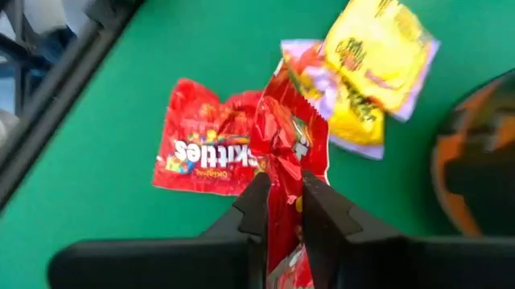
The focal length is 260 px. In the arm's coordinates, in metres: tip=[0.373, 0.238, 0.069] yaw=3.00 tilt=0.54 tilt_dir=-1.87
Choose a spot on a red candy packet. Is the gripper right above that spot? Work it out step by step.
Red candy packet: pixel (287, 144)
Spot straight below the gripper: (282, 187)
Offset right in the picture ≈ 0.000 m
Offset up in the picture ≈ 0.016 m
Picture right, in the arm's axes = (cos(yaw), sin(yaw)) = (cos(3.00), sin(3.00)) = (-0.990, 0.141)
Picture up, in the arm's axes = (-sin(yaw), cos(yaw)) = (-0.141, -0.990)
Move = offset right × picture right + offset up × picture up = 0.000 × (-0.990, 0.141) + 0.016 × (-0.141, -0.990) = (-0.002, -0.016) m
Target = tip + move = (0.373, 0.238) + (-0.002, -0.016) = (0.371, 0.222) m
Distance to move = √((-0.002)² + (-0.016)²) = 0.016 m
Lined up (within 0.02 m)? 0.016 < 0.02, so yes
